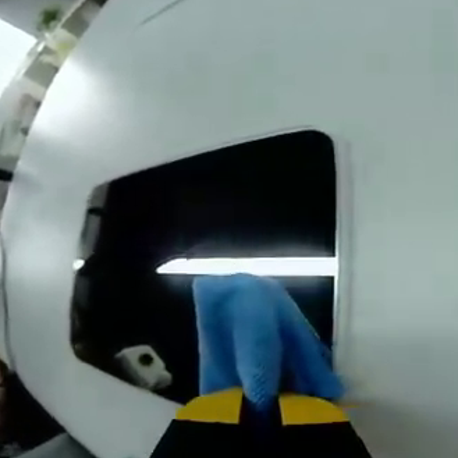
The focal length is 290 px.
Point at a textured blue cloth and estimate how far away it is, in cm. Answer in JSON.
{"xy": [261, 343], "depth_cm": 11.1}
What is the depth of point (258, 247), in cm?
15.1
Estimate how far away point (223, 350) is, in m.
0.12
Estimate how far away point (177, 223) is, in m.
0.18
